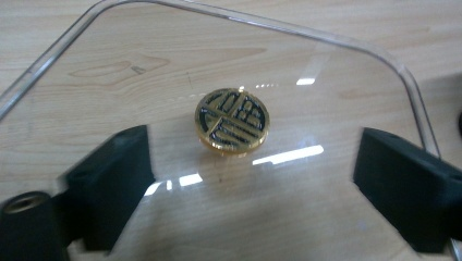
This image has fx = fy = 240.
Q: Check whether the width of the round gold knob seen at (232, 119) is under 20 mm. Answer yes or no.
A: No
Q: Guess how far the round gold knob seen at (232, 119) is from the lens. Measure in mm. Tell me briefly.
A: 103 mm or so.
